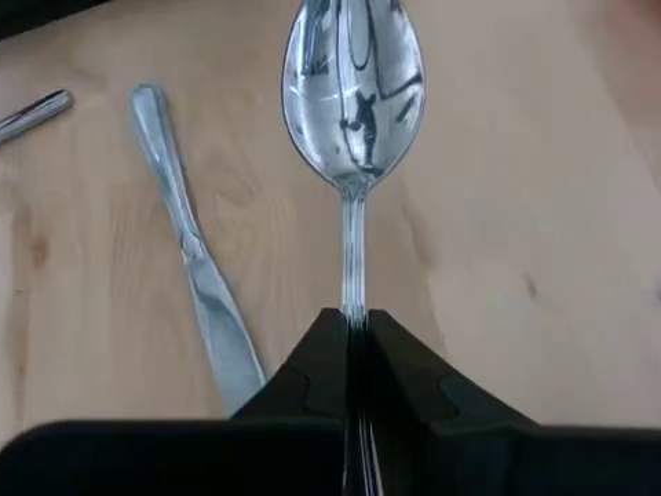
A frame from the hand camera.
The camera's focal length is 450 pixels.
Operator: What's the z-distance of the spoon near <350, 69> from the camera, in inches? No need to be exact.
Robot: 4
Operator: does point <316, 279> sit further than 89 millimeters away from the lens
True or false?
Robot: true
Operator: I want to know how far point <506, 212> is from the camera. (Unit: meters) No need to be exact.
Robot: 0.18
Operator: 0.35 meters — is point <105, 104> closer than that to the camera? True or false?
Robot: true
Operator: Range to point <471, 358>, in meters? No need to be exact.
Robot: 0.17
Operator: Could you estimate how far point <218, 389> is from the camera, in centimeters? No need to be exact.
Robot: 18
